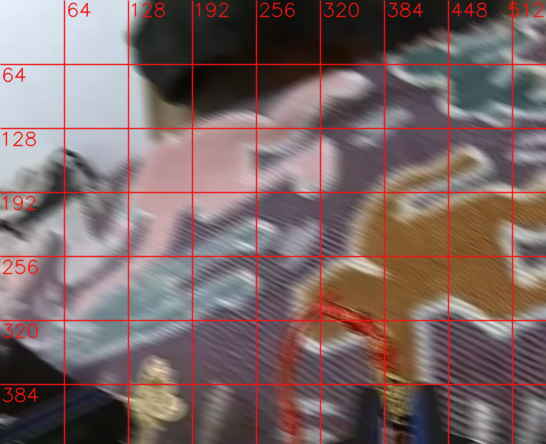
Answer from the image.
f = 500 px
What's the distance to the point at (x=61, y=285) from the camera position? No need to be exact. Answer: 416 millimetres
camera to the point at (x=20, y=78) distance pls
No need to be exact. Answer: 1699 millimetres
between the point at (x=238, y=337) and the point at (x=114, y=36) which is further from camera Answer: the point at (x=114, y=36)
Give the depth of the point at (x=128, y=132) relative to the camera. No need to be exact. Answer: 1863 millimetres
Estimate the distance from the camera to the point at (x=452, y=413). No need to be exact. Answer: 161 millimetres
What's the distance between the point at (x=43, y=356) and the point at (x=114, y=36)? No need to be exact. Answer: 1512 millimetres
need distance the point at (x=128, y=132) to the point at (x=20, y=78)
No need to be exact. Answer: 509 millimetres
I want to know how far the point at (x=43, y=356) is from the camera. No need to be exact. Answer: 353 millimetres
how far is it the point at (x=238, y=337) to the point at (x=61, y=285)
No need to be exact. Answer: 240 millimetres
